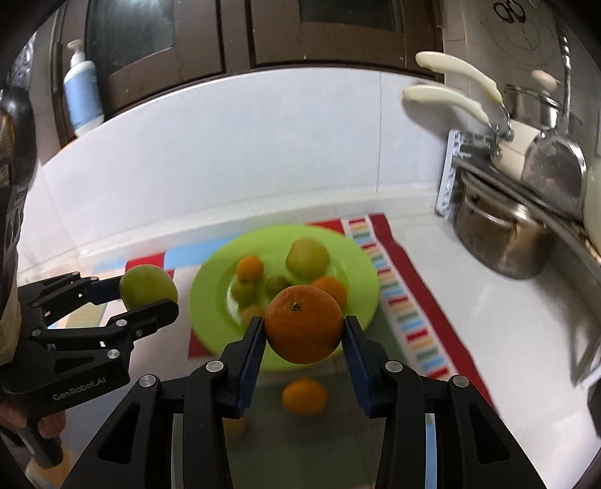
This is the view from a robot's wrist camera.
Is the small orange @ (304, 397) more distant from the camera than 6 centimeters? yes
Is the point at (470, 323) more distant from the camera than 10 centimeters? yes
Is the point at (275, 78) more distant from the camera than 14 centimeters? yes
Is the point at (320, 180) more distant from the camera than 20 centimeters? yes
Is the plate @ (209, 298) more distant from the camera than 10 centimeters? yes
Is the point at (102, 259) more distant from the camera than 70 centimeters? no
